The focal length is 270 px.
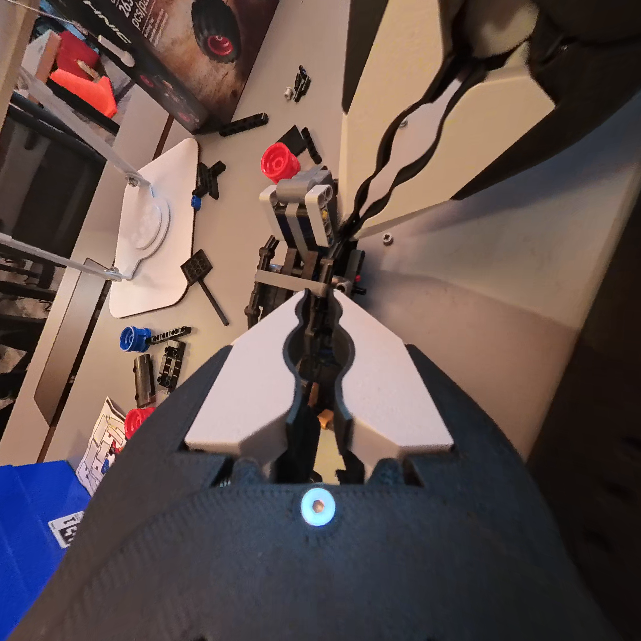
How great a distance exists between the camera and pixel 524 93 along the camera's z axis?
0.283 ft

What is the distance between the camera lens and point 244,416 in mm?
70

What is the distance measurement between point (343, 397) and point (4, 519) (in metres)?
0.397

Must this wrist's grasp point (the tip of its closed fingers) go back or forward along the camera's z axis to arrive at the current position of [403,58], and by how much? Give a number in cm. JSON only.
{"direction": "back", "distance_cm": 5.8}

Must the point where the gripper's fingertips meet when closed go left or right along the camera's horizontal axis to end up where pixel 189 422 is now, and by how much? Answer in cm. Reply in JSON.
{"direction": "left", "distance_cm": 3.4}

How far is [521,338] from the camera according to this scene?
0.499 feet

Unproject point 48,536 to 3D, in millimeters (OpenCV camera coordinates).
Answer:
(-261, 207, 258)

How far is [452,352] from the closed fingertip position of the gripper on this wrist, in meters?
0.091

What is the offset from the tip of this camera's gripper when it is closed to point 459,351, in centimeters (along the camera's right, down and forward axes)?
(8.6, 3.4, 1.4)

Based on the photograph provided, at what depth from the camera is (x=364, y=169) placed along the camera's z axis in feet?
0.413

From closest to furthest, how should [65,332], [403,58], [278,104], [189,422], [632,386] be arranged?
1. [189,422]
2. [403,58]
3. [632,386]
4. [278,104]
5. [65,332]

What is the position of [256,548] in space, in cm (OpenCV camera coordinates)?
(-1.0, 3.7, 4.4)

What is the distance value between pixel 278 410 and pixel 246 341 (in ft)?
0.111

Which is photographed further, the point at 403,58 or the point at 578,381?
the point at 578,381

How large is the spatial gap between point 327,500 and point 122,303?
41.4 centimetres

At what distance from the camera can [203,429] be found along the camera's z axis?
67 mm

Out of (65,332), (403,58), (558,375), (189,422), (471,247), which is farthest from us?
(65,332)

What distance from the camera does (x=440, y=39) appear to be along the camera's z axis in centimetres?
8.6

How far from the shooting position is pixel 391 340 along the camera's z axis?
0.097 metres

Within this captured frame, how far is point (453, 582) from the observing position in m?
0.041

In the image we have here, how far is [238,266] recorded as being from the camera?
272 millimetres

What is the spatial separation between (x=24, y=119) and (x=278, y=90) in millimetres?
1187

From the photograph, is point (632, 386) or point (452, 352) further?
point (452, 352)

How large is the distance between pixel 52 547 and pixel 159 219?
0.352 meters

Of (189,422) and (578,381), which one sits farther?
(578,381)

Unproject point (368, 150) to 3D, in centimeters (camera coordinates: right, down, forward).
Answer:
(2.1, -7.5, 11.9)

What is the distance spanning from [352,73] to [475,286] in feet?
0.425
